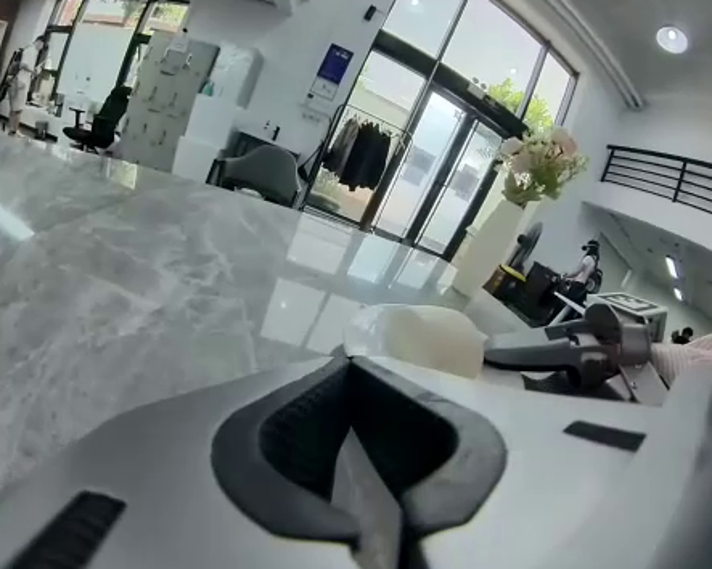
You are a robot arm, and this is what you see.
Input: distance camera point <283, 227>
Use m.
Output: 0.41 metres
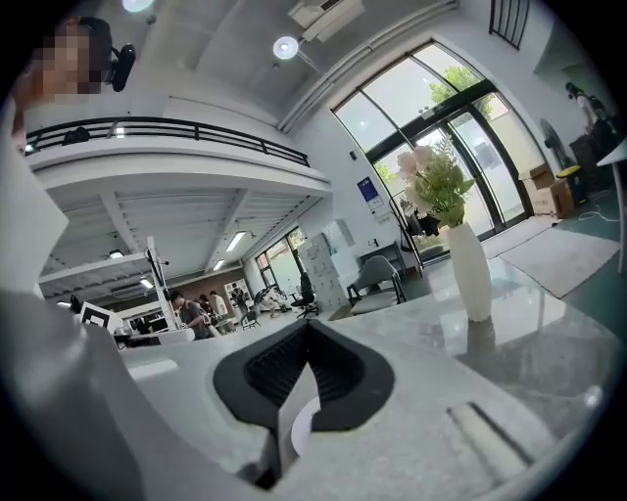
Input: distance camera point <294, 148>
Use m.
Output: 3.67 metres
